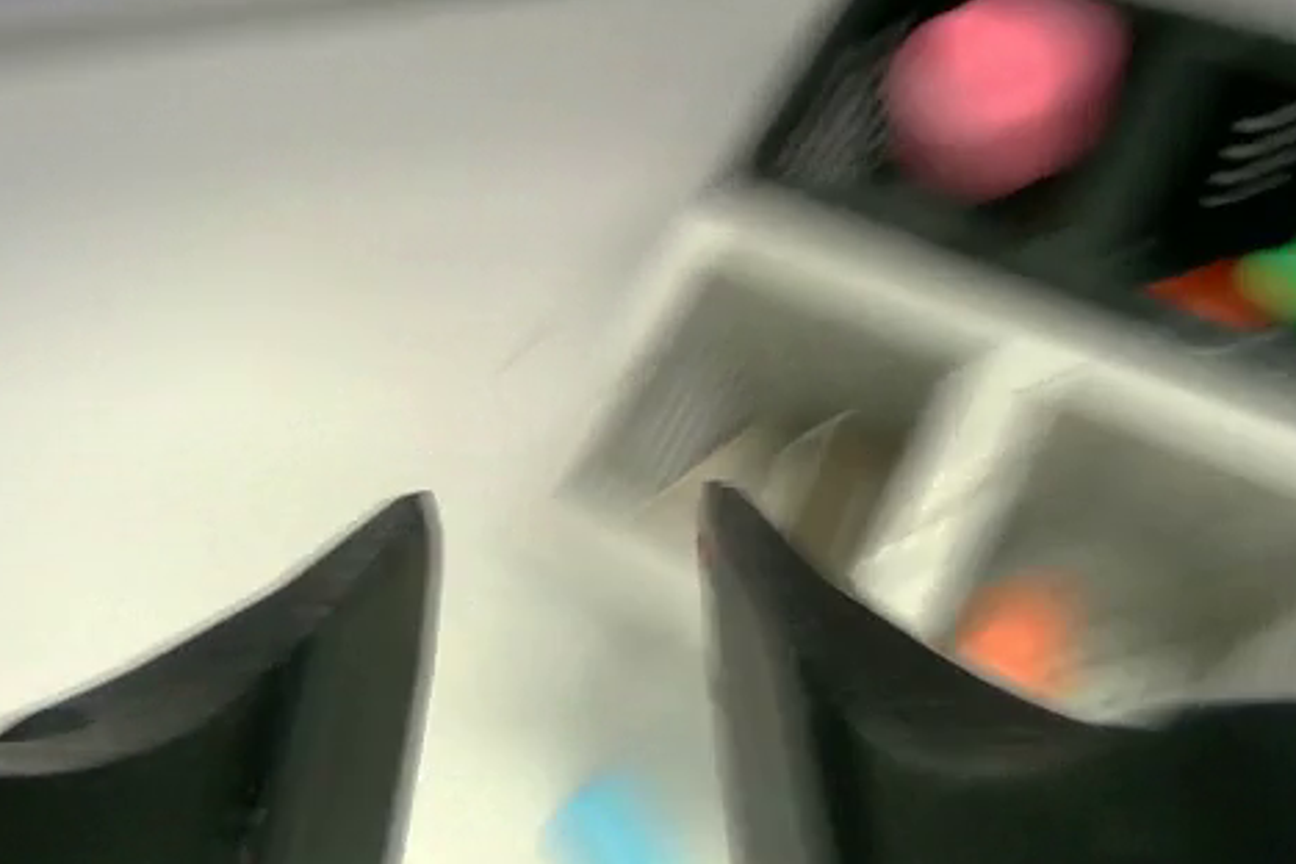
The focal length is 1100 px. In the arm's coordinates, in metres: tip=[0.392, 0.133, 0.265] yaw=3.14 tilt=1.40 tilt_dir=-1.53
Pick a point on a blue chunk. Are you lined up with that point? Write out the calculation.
Blue chunk: at (613, 854)
Spot straight below the gripper: (761, 791)
Offset right in the image ≈ -0.045 m
Offset up in the image ≈ -0.019 m
Image right, in the arm's axes = (cos(yaw), sin(yaw)) = (cos(3.14), sin(3.14)) = (-1.000, 0.002)
Image up, in the arm's axes = (-sin(yaw), cos(yaw)) = (-0.002, -1.000)
Move = offset right × image right + offset up × image up = -0.045 × (-1.000, 0.002) + (-0.019) × (-0.002, -1.000) = (0.045, 0.019) m
Target = tip + move = (0.392, 0.133) + (0.045, 0.019) = (0.437, 0.152) m
Length of the move = √(0.045² + 0.019²) = 0.049 m
Lined up (within 0.02 m)? 0.049 ≥ 0.02, so no
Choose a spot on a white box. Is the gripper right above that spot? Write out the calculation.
White box: at (826, 297)
Spot straight below the gripper: (761, 791)
Offset right in the image ≈ 0.039 m
Offset up in the image ≈ 0.101 m
Image right, in the arm's axes = (cos(yaw), sin(yaw)) = (cos(3.14), sin(3.14)) = (-1.000, 0.002)
Image up, in the arm's axes = (-sin(yaw), cos(yaw)) = (-0.002, -1.000)
Move = offset right × image right + offset up × image up = 0.039 × (-1.000, 0.002) + 0.101 × (-0.002, -1.000) = (-0.039, -0.101) m
Target = tip + move = (0.392, 0.133) + (-0.039, -0.101) = (0.353, 0.032) m
Length of the move = √((-0.039)² + (-0.101)²) = 0.108 m
Lined up (within 0.02 m)? 0.108 ≥ 0.02, so no
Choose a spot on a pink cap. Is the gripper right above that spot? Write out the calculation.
Pink cap: at (992, 84)
Spot straight below the gripper: (761, 791)
Offset right in the image ≈ 0.086 m
Offset up in the image ≈ 0.139 m
Image right, in the arm's axes = (cos(yaw), sin(yaw)) = (cos(3.14), sin(3.14)) = (-1.000, 0.002)
Image up, in the arm's axes = (-sin(yaw), cos(yaw)) = (-0.002, -1.000)
Move = offset right × image right + offset up × image up = 0.086 × (-1.000, 0.002) + 0.139 × (-0.002, -1.000) = (-0.086, -0.139) m
Target = tip + move = (0.392, 0.133) + (-0.086, -0.139) = (0.306, -0.006) m
Length of the move = √((-0.086)² + (-0.139)²) = 0.163 m
Lined up (within 0.02 m)? 0.163 ≥ 0.02, so no
